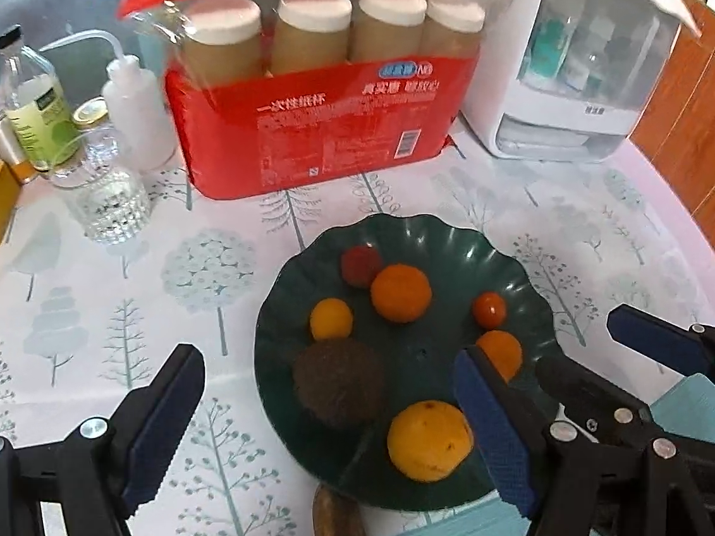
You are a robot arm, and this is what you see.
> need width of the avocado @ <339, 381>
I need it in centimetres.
Somewhere near 5.7 centimetres.
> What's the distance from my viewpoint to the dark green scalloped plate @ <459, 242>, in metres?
0.333 metres, roughly.
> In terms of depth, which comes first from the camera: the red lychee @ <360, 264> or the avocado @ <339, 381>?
The avocado is closer.
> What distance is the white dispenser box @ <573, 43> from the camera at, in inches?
Looks like 12.8 inches.
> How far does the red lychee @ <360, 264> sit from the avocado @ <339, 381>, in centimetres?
Estimated: 10.9 centimetres.
